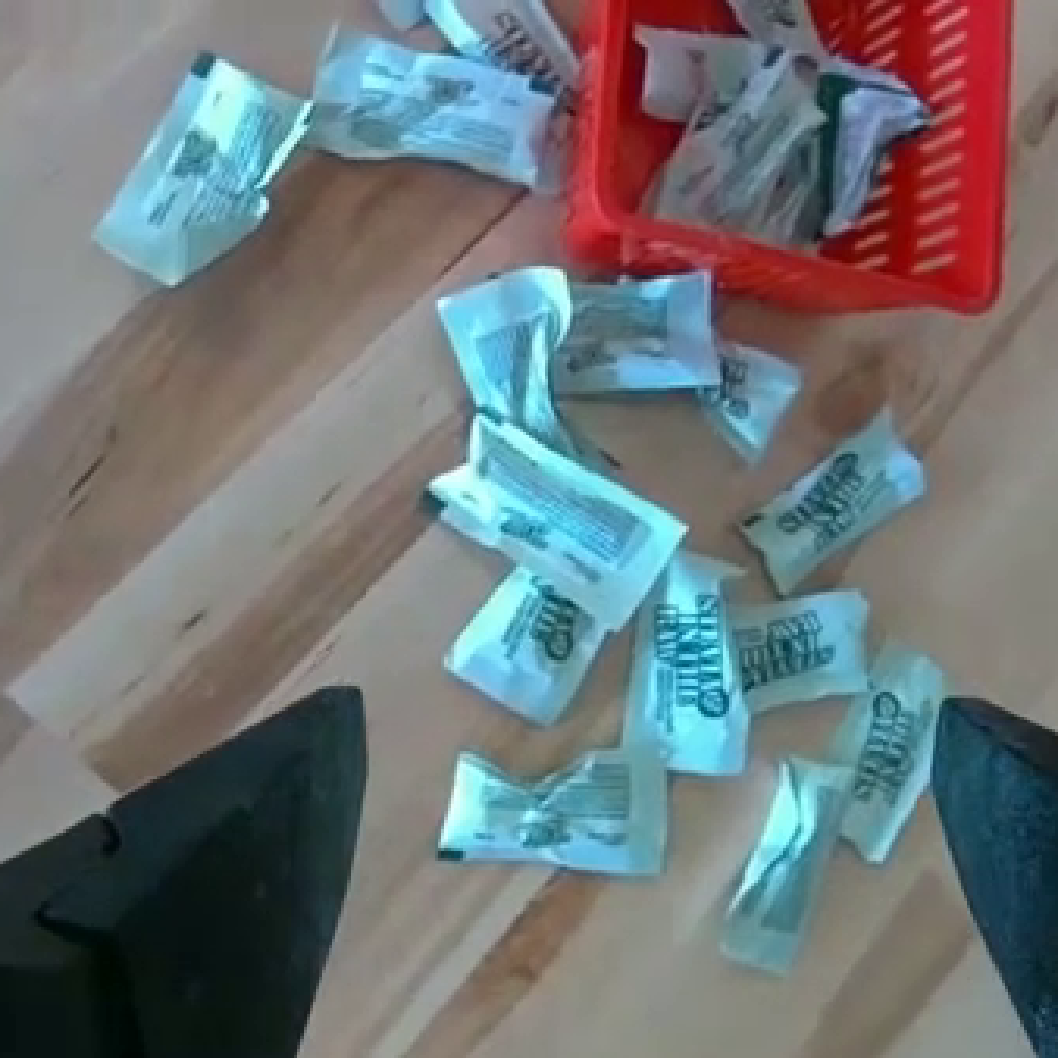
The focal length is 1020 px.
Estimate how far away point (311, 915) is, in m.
0.090
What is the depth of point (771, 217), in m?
0.290
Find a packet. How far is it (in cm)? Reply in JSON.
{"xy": [186, 208], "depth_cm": 24.2}
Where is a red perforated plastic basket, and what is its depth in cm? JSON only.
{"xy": [918, 251], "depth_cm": 28.2}
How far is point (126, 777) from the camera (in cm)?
23.7
